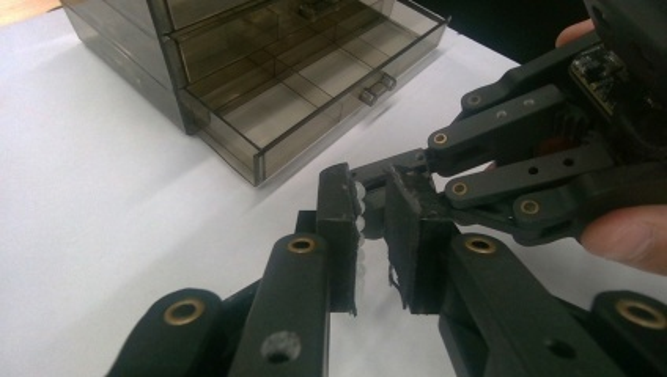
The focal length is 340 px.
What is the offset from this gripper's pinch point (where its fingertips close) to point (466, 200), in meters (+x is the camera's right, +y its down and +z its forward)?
(0.036, 0.002, 0.007)

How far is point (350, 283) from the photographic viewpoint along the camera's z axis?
8.3 cm

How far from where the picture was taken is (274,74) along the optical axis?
0.261 m

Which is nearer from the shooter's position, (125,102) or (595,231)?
(595,231)

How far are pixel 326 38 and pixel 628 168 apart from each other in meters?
0.243

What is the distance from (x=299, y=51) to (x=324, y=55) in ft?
0.111

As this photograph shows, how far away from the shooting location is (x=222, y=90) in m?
0.225

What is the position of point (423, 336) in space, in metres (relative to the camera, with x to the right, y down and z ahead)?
(0.046, 0.076, 0.174)

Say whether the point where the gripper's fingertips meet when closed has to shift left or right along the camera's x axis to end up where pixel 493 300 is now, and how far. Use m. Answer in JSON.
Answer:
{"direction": "right", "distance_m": 0.017}

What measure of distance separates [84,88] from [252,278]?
0.186 metres

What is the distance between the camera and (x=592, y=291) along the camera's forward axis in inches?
7.85

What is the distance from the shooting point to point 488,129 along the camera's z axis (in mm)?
134

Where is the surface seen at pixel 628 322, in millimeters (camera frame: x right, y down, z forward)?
(46, 21, 53)

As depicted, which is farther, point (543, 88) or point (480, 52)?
point (480, 52)

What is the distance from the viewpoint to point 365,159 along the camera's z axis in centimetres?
23.6

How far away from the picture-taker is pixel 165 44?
171 millimetres

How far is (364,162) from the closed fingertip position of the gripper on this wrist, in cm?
12.5

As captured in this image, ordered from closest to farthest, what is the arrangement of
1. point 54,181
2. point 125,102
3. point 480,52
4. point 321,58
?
point 54,181
point 125,102
point 321,58
point 480,52

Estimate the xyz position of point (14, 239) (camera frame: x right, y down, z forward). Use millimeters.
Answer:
(-163, 26, 173)

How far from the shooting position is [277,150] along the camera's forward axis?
198 millimetres

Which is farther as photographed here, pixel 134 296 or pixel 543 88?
pixel 134 296

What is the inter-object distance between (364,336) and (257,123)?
0.154 m

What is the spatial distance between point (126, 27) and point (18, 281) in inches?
5.52

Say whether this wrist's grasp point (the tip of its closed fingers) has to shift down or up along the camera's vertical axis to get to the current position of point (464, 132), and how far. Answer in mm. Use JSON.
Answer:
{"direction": "up", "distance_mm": 25}

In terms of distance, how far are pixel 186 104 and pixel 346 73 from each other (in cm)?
13.5

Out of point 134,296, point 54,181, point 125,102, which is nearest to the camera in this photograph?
point 134,296

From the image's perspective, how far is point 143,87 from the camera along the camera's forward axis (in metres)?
0.225
